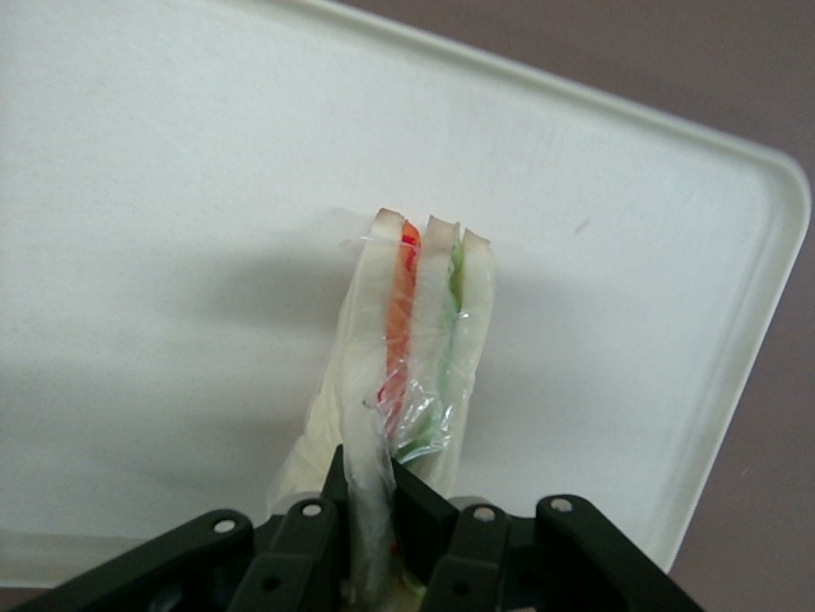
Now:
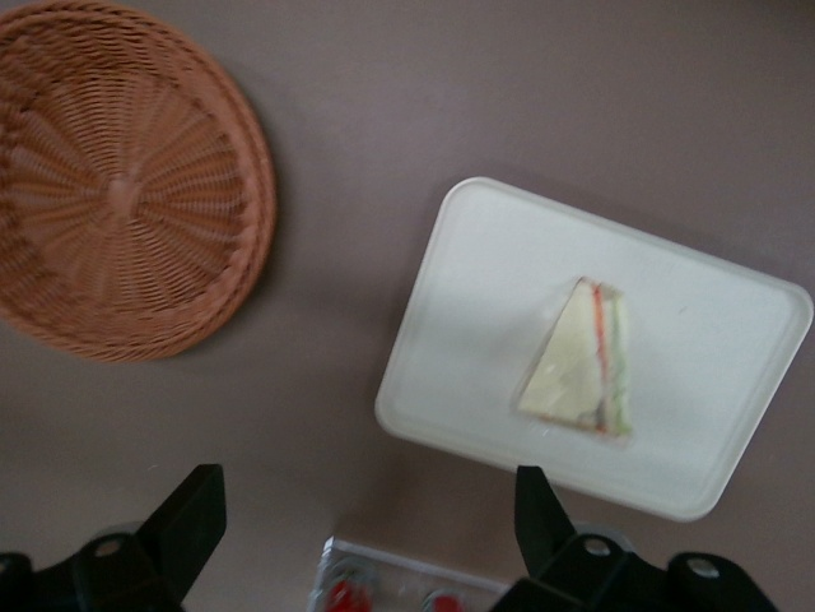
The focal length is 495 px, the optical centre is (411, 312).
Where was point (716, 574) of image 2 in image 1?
on the gripper
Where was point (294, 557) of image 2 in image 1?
out of view
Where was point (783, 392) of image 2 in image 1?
[762, 357]
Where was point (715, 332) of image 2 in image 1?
[644, 262]
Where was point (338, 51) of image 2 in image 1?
out of view
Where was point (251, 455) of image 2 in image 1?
out of view
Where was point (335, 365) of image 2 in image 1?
out of view
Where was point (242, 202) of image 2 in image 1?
out of view
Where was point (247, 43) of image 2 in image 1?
out of view
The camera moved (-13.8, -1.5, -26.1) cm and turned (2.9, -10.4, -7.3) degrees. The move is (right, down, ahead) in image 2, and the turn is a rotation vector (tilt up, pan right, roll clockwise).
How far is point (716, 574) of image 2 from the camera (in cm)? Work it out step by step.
In image 1: it moves with the camera, so can't triangulate
Depth by eye ≈ 9.2 cm
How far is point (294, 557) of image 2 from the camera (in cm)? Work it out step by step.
In image 1: out of view, so can't triangulate
Depth by eye ≈ 54.0 cm
